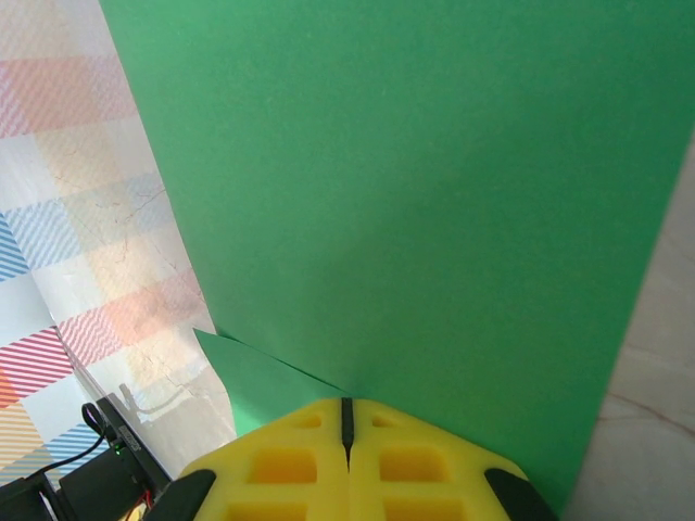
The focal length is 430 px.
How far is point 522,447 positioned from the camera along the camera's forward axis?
0.211ft

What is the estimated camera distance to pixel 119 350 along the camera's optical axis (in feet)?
0.94

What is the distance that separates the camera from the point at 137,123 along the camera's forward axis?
121 mm

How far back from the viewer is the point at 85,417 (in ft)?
1.53

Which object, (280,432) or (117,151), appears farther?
(117,151)

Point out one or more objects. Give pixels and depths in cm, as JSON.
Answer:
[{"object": "sheet", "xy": [413, 195], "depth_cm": 6.1}]

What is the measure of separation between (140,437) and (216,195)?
1.233ft

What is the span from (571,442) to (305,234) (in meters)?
0.05

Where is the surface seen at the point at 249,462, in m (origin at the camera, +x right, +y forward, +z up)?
(-0.015, 0.066, -0.031)

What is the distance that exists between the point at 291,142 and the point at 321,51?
17mm

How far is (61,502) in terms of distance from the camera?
36.3 centimetres

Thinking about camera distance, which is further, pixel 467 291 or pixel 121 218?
pixel 121 218

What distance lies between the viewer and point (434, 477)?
2.76 inches

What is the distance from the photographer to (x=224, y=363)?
136 mm

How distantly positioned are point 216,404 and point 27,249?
1.402ft

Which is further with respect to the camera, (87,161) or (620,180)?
(87,161)

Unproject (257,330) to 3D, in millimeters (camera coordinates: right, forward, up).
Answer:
(-22, 113, -18)

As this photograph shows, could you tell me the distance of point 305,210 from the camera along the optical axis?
0.08 meters
